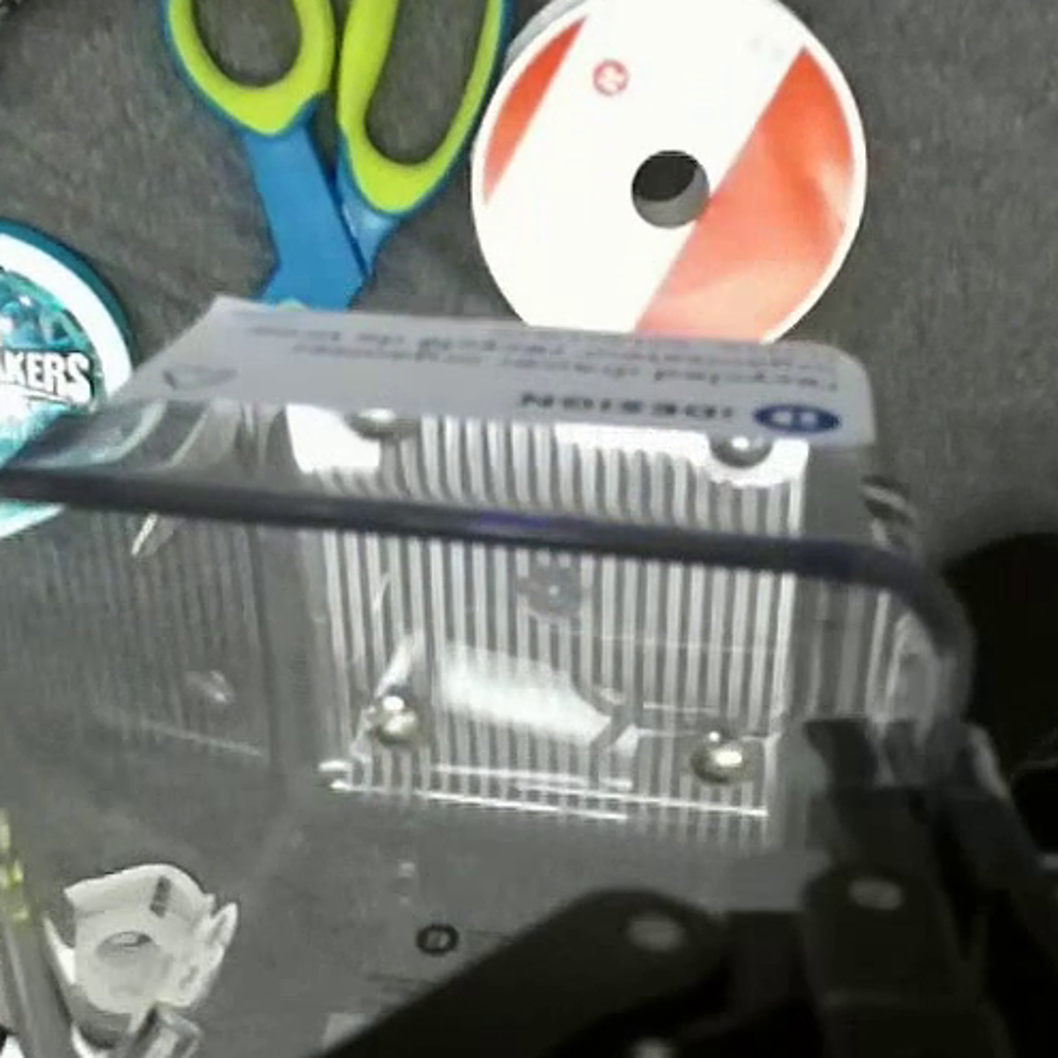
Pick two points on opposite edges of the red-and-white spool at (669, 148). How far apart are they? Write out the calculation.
Actual size ≈ 9.9 cm
Opposite edges: (477, 134), (865, 163)
Apparent size = √((865 − 477)² + (163 − 134)²) = 389 px
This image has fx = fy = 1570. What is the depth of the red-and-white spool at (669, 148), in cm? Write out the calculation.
Distance from the camera = focal length × actual size ÷ apparent size = 1570 × 9.9 ÷ 389 = 40.0 cm
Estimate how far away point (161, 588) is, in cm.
17.0
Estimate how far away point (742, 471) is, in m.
0.165
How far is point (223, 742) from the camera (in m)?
0.183
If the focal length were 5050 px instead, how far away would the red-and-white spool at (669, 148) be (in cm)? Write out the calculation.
Distance from the camera = focal length × actual size ÷ apparent size = 5050 × 9.9 ÷ 389 = 128.5 cm
